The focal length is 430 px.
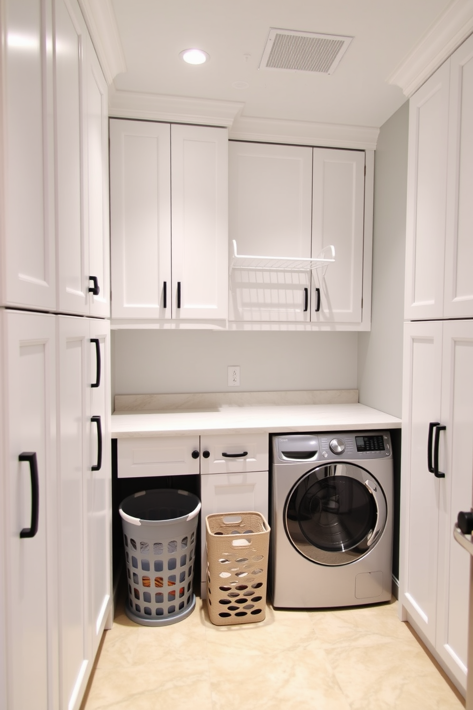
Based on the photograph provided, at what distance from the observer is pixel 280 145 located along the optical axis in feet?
7.98

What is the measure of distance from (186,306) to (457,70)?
1508 millimetres

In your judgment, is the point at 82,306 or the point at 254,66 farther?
the point at 254,66

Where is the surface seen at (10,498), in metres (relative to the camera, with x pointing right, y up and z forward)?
(-0.44, -0.28, 0.84)

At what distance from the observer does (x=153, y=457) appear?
2.06 metres

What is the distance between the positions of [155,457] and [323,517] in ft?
2.91

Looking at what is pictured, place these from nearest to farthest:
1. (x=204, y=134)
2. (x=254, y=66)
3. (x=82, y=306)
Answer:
(x=82, y=306) < (x=254, y=66) < (x=204, y=134)

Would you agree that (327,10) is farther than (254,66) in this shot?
No

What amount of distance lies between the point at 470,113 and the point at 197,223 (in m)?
1.29

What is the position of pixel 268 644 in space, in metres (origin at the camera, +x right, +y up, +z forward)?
(0.14, -1.27, 1.88)

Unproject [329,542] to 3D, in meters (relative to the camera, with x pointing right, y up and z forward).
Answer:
(0.47, -0.94, 2.14)

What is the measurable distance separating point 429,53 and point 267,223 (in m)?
1.06

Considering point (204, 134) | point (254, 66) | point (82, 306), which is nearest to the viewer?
point (82, 306)

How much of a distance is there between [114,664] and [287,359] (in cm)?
180

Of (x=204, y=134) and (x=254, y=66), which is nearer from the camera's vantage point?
(x=254, y=66)

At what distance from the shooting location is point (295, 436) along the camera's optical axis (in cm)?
213

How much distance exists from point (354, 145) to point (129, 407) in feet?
6.60

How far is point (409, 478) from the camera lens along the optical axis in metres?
1.93

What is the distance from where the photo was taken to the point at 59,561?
1173 millimetres

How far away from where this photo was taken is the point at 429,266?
1.78 meters

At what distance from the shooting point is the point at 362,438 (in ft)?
7.09

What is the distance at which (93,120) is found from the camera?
5.19 ft

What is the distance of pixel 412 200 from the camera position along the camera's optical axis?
190cm
